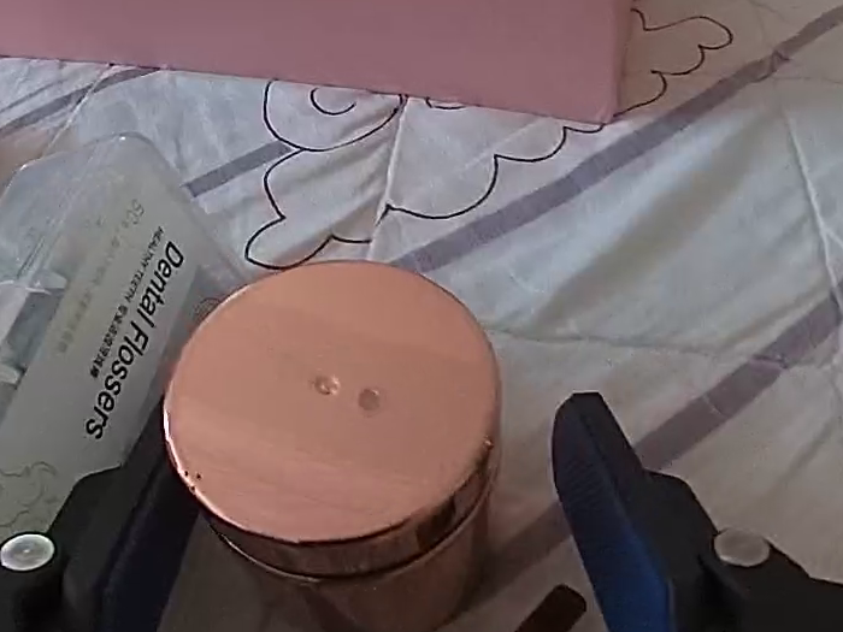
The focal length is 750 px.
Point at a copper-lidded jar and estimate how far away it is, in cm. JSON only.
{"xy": [343, 459], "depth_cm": 8.3}
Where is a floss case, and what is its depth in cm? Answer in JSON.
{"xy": [66, 350], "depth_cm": 10.2}
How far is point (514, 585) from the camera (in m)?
0.12
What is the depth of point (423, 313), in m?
0.10
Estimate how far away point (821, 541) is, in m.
0.11
